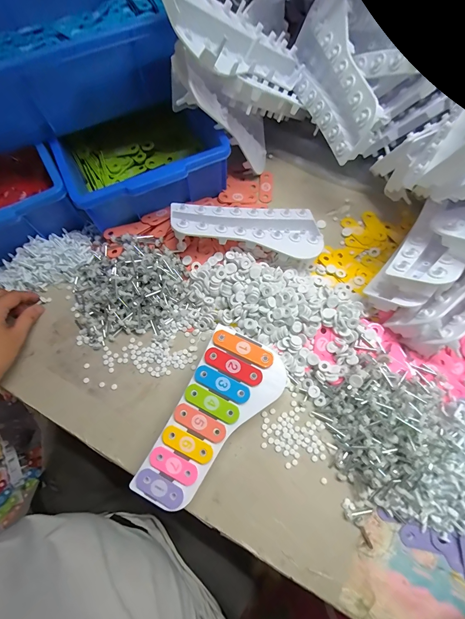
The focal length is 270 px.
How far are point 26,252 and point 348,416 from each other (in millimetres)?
531

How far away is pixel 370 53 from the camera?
40.7 centimetres

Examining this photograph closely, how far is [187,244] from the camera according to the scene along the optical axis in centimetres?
45.1

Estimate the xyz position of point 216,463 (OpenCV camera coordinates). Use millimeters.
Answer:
(-21, 204, 341)

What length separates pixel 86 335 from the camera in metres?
0.40

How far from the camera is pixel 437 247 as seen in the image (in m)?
0.38

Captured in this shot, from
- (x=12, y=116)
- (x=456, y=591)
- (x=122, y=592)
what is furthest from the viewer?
(x=12, y=116)

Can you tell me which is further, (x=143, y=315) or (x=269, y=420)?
(x=143, y=315)

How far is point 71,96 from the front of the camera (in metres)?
0.42

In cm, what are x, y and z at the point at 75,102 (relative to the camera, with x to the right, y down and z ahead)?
(-24.0, -31.3, 42.9)

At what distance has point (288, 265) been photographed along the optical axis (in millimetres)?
427

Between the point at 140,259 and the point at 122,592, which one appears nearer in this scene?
the point at 122,592

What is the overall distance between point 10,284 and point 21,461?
0.65 meters

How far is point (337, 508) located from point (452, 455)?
14.7cm

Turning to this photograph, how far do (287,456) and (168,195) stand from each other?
1.402 ft

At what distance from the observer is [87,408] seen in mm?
363

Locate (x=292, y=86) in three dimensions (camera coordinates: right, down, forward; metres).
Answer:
(0.092, -0.348, 0.456)

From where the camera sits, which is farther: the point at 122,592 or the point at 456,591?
the point at 456,591

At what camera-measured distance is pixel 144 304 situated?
1.338ft

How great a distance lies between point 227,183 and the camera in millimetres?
508

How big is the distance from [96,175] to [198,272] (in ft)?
0.90

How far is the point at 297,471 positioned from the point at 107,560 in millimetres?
246

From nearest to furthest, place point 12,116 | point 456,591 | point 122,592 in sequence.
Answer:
point 122,592
point 456,591
point 12,116
